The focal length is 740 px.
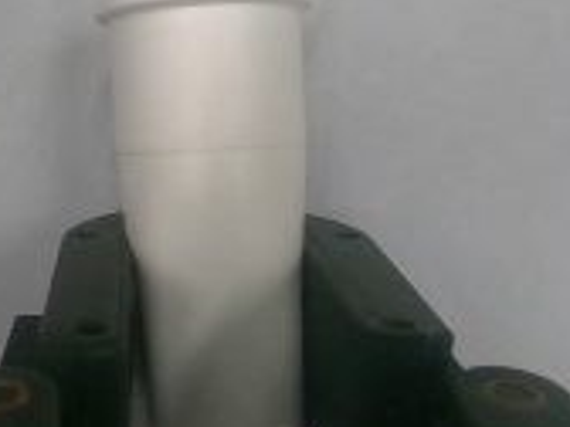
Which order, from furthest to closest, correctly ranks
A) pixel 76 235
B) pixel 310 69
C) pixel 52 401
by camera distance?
pixel 310 69 → pixel 76 235 → pixel 52 401

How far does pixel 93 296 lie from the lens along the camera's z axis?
71 mm

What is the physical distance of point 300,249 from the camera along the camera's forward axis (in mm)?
85

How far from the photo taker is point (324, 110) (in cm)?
10.9

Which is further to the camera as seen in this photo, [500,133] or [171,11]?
[500,133]

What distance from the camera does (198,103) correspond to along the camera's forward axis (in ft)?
0.248

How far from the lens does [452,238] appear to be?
0.374 ft

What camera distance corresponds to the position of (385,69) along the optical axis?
0.361ft

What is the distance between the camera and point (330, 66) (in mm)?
109

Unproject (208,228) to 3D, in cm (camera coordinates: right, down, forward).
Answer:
(-0.8, 0.2, 7.7)

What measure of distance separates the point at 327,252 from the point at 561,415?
0.093 ft

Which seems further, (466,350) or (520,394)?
(466,350)

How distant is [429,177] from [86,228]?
0.050m

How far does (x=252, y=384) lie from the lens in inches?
3.17

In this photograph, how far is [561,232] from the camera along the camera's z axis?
0.117m

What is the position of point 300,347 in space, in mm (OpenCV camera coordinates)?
(1, 15, 85)

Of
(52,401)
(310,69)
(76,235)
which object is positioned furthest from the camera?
(310,69)

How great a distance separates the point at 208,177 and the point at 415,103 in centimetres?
4.5

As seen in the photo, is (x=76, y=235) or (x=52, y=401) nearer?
(x=52, y=401)

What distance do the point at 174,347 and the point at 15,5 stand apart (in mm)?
55

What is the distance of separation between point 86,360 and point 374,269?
3.4cm

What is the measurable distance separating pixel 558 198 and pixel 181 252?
6.3cm

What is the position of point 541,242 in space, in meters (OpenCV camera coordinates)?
(0.036, 0.004, 0.117)
